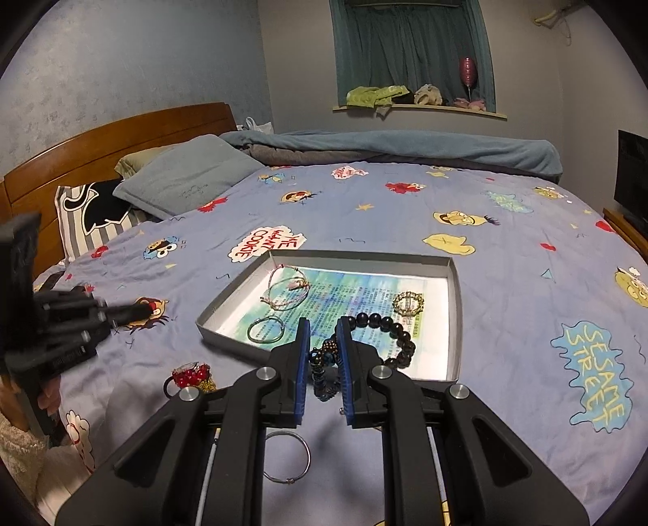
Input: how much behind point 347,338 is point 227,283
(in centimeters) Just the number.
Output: 29.9
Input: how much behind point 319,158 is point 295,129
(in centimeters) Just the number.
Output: 109.3
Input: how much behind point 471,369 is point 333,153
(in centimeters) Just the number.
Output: 92.4
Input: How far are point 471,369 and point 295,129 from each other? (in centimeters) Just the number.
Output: 254.2
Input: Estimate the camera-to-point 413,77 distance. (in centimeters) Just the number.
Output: 193.0
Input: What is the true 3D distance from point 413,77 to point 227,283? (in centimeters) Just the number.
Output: 275.4
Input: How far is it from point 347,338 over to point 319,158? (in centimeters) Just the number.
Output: 117.5
